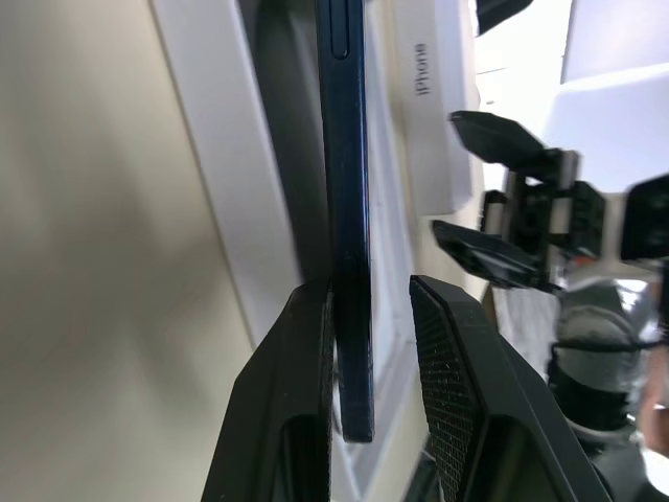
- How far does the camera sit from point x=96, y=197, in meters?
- Looks like 0.095m.
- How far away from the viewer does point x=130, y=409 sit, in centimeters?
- Estimated at 10.1cm.
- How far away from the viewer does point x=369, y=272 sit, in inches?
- Depth: 3.7in.
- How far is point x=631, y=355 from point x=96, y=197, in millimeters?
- Somewhere around 344mm.
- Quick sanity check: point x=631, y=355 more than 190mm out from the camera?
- Yes
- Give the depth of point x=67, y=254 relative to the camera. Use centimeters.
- It's roughly 8.9cm from the lens.
